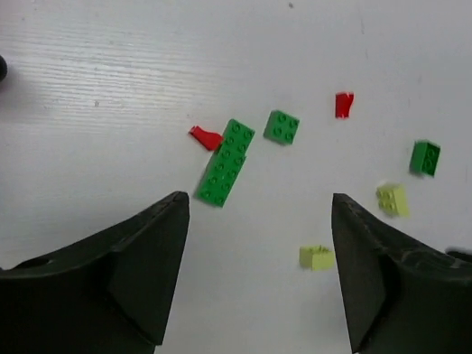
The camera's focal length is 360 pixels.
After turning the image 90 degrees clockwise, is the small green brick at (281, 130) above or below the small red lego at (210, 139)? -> below
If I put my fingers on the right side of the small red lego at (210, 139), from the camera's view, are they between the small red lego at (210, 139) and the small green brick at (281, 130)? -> yes
